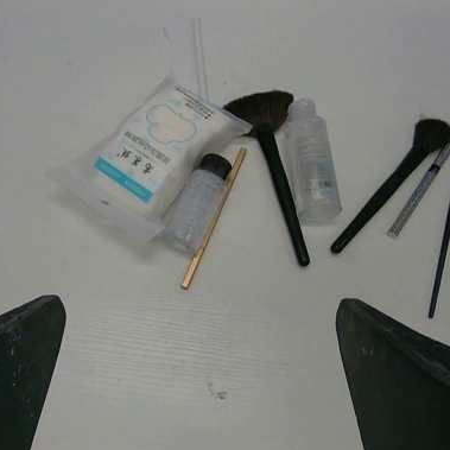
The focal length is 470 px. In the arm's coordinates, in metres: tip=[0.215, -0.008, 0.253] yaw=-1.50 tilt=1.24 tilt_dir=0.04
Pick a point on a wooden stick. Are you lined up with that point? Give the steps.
Wooden stick: pixel (241, 153)
Where the gripper would land if it went straight down: (187, 378)
Gap right in the image ~ 0.046 m
Gap up in the image ~ 0.211 m
Image right, in the arm's axes = (cos(yaw), sin(yaw)) = (cos(-1.50), sin(-1.50)) = (0.071, -0.997)
Image up, in the arm's axes = (-sin(yaw), cos(yaw)) = (0.997, 0.071)
Move = gap right * image right + gap up * image up = 0.046 * (0.071, -0.997) + 0.211 * (0.997, 0.071) = (0.214, -0.031) m
New position = tip + move = (0.215, -0.008) + (0.214, -0.031) = (0.429, -0.039) m
Distance to move = sqrt(0.214**2 + (-0.031)**2) = 0.216 m
Lined up (within 0.02 m)? 0.216 >= 0.02, so no
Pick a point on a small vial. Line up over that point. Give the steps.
Small vial: pixel (200, 198)
Where the gripper would land if it went straight down: (187, 378)
Gap right in the image ~ 0.006 m
Gap up in the image ~ 0.148 m
Image right, in the arm's axes = (cos(yaw), sin(yaw)) = (cos(-1.50), sin(-1.50)) = (0.071, -0.997)
Image up, in the arm's axes = (-sin(yaw), cos(yaw)) = (0.997, 0.071)
Move = gap right * image right + gap up * image up = 0.006 * (0.071, -0.997) + 0.148 * (0.997, 0.071) = (0.148, 0.005) m
New position = tip + move = (0.215, -0.008) + (0.148, 0.005) = (0.363, -0.003) m
Distance to move = sqrt(0.148**2 + 0.005**2) = 0.148 m
Lined up to begin with (within 0.02 m)? 0.148 >= 0.02, so no
